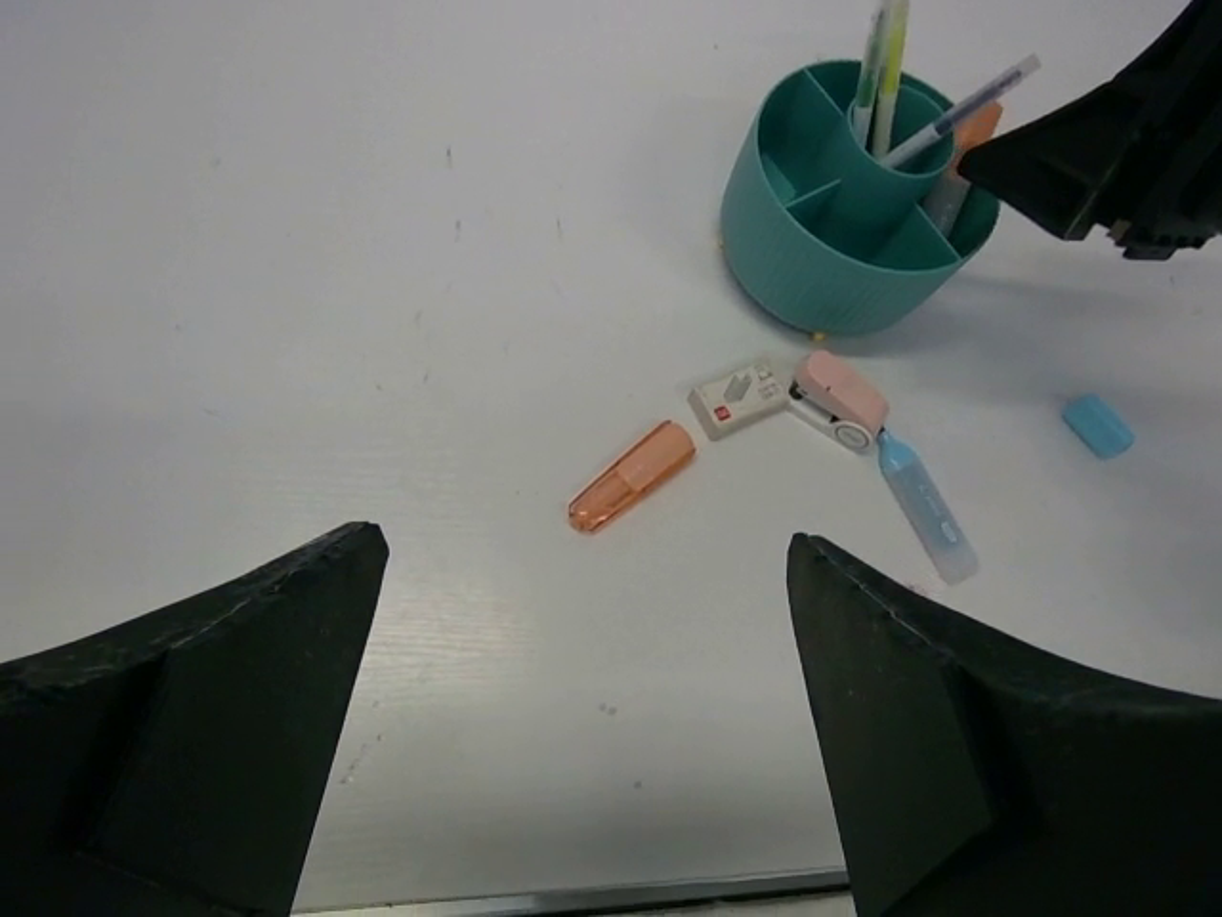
Verify: width of the white eraser > 1 cm?
a. No
b. Yes
b.
what is distance of the white eraser to the camera
a. 28.6 cm
b. 44.4 cm
b.
Compute the real length of the white eraser.
a. 3.0 cm
b. 5.8 cm
c. 1.6 cm
d. 11.2 cm
b.
